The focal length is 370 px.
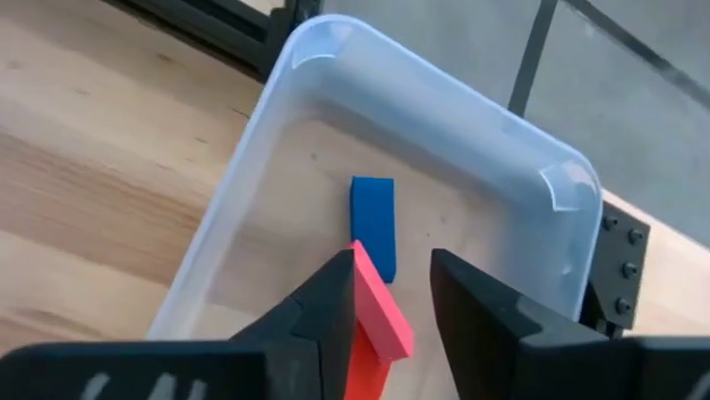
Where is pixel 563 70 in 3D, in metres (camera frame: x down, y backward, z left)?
(-0.506, -1.407, -0.816)

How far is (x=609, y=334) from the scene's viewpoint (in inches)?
7.32

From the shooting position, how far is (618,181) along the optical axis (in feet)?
4.687

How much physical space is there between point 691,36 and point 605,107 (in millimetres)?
749

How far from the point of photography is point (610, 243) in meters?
0.191

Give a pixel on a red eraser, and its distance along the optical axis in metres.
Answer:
[373, 320], 0.111 metres

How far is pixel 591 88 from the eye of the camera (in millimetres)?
1445

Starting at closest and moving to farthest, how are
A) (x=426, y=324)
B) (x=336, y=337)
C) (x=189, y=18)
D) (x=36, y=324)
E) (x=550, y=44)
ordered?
(x=336, y=337) → (x=36, y=324) → (x=189, y=18) → (x=426, y=324) → (x=550, y=44)

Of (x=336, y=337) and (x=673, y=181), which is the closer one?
(x=336, y=337)

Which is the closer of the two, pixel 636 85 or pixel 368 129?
pixel 368 129

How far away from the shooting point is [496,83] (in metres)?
1.298

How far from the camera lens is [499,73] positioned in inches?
51.58

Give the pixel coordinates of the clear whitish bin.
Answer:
(256, 144)

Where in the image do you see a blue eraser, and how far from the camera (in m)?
(373, 223), 0.165 m

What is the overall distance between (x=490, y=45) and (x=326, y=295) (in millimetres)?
1458

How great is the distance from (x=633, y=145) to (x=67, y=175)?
186.2cm

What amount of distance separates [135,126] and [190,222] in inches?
1.77

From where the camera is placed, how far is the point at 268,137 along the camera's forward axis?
16.6cm

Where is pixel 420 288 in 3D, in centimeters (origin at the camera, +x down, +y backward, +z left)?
(4.4, -18.0, -3.3)

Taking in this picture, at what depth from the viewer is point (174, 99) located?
0.156 metres
